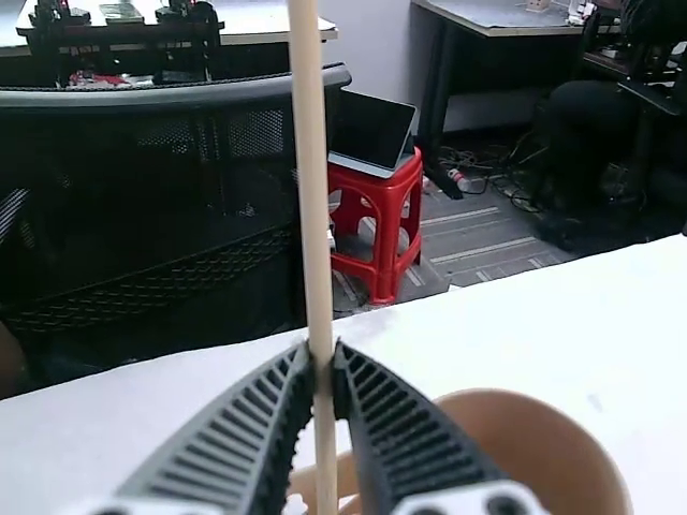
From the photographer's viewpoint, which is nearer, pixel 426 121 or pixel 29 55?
pixel 29 55

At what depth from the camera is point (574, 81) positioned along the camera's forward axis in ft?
5.376

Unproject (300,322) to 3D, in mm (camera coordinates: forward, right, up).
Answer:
(831, -76, -109)

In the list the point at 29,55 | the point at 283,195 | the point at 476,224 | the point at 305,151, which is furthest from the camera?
the point at 476,224

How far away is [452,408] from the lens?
0.188 m

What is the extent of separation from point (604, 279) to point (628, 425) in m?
0.189

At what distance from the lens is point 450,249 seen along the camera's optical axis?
5.511ft

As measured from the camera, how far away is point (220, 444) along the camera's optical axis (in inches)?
3.44

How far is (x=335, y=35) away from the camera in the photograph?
1382 millimetres

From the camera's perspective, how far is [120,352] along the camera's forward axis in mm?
701

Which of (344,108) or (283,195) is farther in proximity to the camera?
(344,108)

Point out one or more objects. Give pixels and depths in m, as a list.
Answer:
- red stool (377, 215): 1.339 m

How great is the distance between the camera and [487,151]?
7.272 feet

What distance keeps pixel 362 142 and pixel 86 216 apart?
88.0cm

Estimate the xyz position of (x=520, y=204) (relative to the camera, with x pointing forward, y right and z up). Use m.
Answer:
(1.936, 0.700, 0.218)

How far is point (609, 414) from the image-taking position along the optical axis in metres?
0.396

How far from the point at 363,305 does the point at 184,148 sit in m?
0.987

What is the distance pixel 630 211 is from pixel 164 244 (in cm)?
173.3
